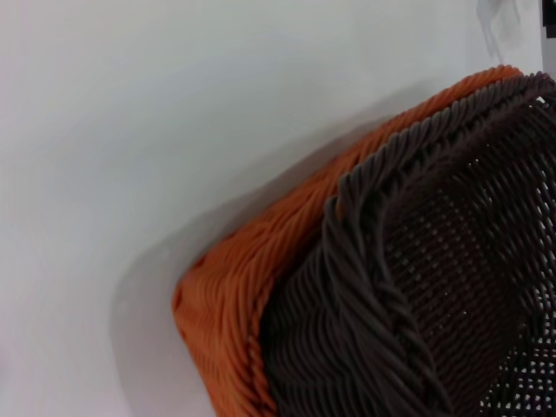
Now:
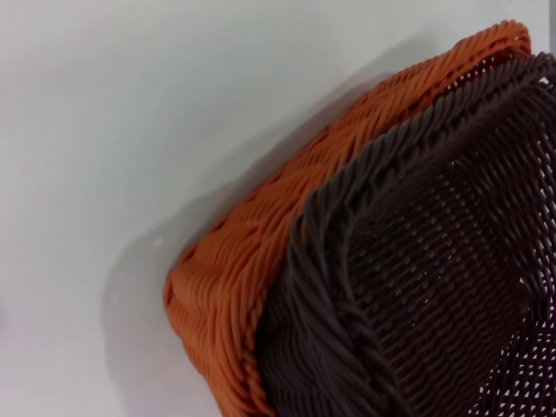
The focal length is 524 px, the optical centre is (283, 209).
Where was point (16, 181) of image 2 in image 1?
[19, 195]
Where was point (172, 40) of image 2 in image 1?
[181, 69]
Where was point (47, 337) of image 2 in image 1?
[40, 357]
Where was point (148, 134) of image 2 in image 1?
[153, 158]
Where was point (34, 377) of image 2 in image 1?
[24, 399]
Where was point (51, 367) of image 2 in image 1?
[43, 390]
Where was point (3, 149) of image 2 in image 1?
[9, 164]
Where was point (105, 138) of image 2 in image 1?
[111, 159]
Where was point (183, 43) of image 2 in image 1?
[192, 73]
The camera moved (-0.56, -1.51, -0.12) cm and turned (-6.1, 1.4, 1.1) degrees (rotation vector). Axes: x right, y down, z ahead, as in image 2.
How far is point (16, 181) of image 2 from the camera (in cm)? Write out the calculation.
In image 1: (19, 195)
Lens distortion: small
Corrected for the turn = (19, 195) rotated by (6.1, -1.4, -1.1) degrees = (0, 144)
Parallax in y = 144 - 181 = -37 px
Pixels from centre = 144 - 209 = -65 px
Depth = (focal length * move down - pixels from centre * move ahead) / parallax = (524 * (-1.51) - (-65) * (-0.12)) / (-37) = (-791.24 - 7.8) / (-37) = -799.04 / (-37) = 21.6 cm
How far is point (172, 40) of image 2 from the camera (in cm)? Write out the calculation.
In image 1: (181, 69)
Lens distortion: small
Corrected for the turn = (181, 69) rotated by (6.1, -1.4, -1.1) degrees = (160, 9)
Parallax in y = 9 - 40 = -31 px
Pixels from centre = 9 - 209 = -200 px
Depth = (focal length * move down - pixels from centre * move ahead) / parallax = (524 * (-1.51) - (-200) * (-0.12)) / (-31) = (-791.24 - 24) / (-31) = -815.24 / (-31) = 26.3 cm
